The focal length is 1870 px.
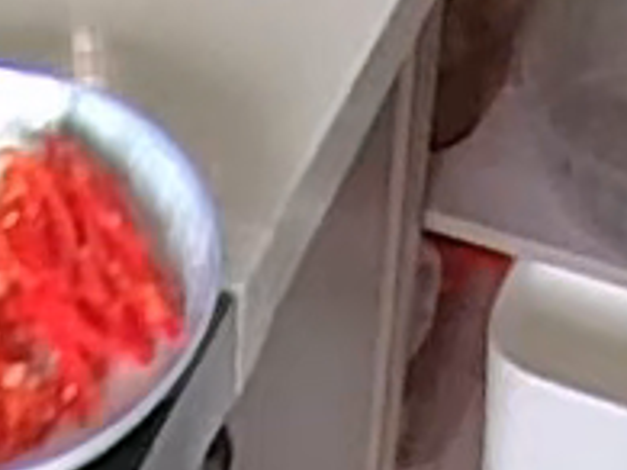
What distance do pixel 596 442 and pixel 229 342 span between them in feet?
2.170

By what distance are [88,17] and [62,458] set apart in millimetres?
283

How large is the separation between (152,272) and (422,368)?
0.933 metres

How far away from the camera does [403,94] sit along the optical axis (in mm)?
1035

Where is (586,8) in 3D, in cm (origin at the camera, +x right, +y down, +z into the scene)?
(17.8, -14.8, 121.7)

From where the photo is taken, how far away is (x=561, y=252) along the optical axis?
116.8cm

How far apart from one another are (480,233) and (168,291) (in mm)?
606

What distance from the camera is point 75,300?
58.9 cm

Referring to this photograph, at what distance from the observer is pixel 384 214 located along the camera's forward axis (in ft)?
3.491

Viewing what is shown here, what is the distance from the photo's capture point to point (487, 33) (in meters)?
1.163

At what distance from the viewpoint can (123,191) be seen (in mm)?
632

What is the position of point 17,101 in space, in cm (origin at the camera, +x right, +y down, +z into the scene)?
(-10.5, -4.7, 65.8)

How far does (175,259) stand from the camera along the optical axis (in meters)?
0.612

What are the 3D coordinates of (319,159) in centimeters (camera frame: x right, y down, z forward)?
(0.2, -2.8, 68.5)

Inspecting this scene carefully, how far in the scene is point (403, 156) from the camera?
1.045m

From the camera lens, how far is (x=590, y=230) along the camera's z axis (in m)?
1.145

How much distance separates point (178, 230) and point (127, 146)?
42mm
